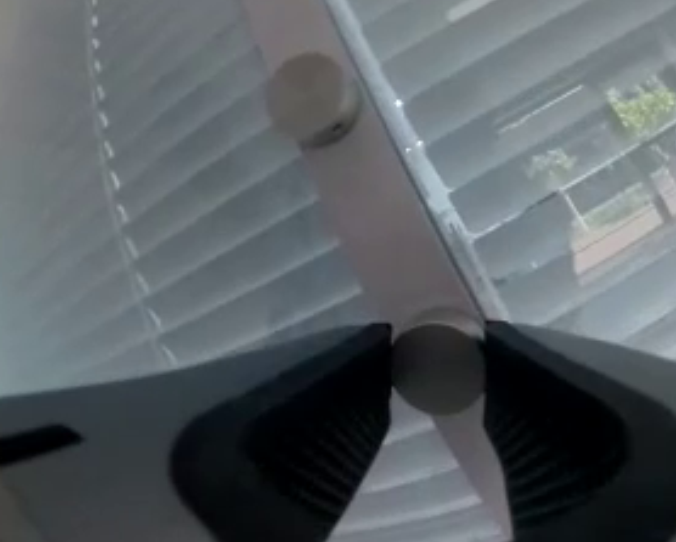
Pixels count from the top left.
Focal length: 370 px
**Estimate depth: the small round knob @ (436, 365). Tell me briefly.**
Approximately 11.4 cm.

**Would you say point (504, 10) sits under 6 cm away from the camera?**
no

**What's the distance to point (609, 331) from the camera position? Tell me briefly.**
Its depth is about 12.9 cm.

